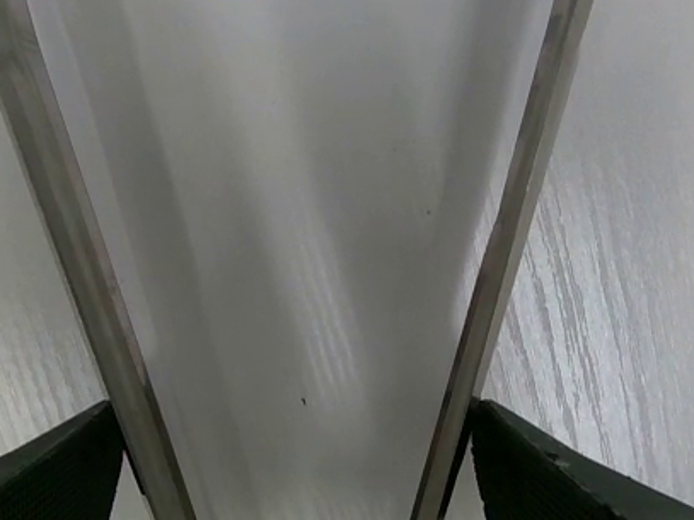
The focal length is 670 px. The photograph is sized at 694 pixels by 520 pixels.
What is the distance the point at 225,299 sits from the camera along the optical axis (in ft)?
0.48

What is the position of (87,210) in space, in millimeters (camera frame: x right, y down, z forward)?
(-56, -11, 143)

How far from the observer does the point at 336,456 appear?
15.0 cm

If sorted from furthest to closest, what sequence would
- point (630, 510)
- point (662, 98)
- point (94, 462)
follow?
point (662, 98) > point (94, 462) > point (630, 510)

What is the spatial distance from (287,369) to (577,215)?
0.231 ft

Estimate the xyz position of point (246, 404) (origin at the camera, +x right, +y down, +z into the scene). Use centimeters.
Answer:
(-2.3, 3.3, 14.8)

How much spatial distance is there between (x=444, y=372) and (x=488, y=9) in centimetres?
7.6

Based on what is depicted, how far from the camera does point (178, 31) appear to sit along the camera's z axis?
140 millimetres

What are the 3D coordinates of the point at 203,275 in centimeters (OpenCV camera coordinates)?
(-3.1, 0.3, 14.5)

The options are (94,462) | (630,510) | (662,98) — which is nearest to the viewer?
(630,510)

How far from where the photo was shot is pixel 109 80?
0.14 meters

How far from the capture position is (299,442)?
150 mm

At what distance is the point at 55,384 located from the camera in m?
0.15

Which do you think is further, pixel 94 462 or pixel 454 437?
pixel 454 437

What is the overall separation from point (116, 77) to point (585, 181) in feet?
0.33

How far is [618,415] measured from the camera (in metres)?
0.15

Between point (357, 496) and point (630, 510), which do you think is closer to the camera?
point (630, 510)

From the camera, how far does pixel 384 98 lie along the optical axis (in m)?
0.14

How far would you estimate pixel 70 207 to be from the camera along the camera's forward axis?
14.3 centimetres

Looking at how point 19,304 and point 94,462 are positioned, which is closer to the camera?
point 94,462

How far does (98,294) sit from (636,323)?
0.12 m

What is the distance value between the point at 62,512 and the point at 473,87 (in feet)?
0.37

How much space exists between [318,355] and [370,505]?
38 millimetres
